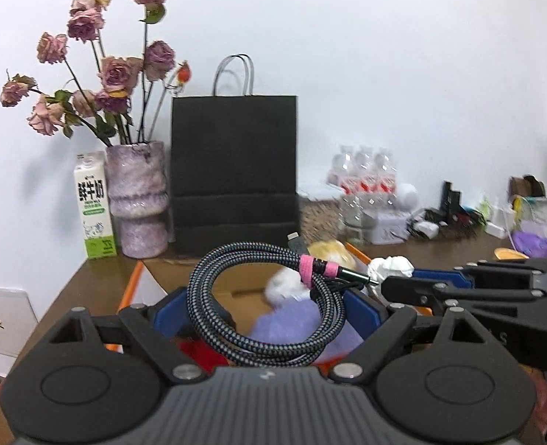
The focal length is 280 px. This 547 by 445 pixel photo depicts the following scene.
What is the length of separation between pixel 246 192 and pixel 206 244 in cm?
13.5

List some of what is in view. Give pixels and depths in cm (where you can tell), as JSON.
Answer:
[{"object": "milk carton", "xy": [93, 206], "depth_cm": 50.0}, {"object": "orange cardboard box", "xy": [131, 290], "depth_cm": 29.5}, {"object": "black paper bag", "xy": [234, 176], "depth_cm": 54.0}, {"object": "coiled braided cable", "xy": [231, 334]}, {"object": "lilac cloth", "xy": [293, 323], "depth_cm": 30.8}]

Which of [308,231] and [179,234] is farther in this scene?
[308,231]

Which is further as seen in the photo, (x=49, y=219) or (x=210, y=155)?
(x=49, y=219)

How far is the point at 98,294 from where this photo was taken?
401 millimetres

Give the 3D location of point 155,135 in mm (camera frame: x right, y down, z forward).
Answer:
(-274, -203, 573)

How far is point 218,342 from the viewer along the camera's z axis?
0.116 meters

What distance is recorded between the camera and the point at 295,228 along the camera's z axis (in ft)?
1.956

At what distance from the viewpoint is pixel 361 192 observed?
0.663 metres

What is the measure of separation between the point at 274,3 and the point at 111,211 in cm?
63.4

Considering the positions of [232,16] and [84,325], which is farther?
[232,16]

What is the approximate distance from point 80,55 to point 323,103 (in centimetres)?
64.5

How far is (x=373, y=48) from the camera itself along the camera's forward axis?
62.1 cm

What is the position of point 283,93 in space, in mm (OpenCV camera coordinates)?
(26, -312, 617)

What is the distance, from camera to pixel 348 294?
0.477 feet

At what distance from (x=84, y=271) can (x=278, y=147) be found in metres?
0.481

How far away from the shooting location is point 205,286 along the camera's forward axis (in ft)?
0.457

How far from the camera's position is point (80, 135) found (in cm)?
53.3
